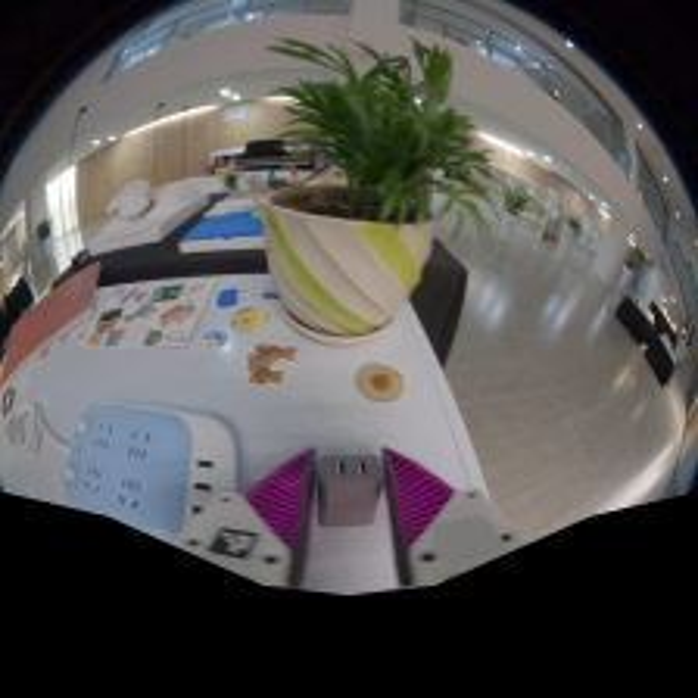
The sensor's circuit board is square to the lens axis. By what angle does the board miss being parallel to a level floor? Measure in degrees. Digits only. 47
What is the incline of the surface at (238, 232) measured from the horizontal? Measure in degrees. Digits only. 2
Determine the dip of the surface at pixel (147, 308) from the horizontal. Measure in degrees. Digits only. 1
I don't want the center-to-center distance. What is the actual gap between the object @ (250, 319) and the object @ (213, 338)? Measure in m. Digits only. 0.02
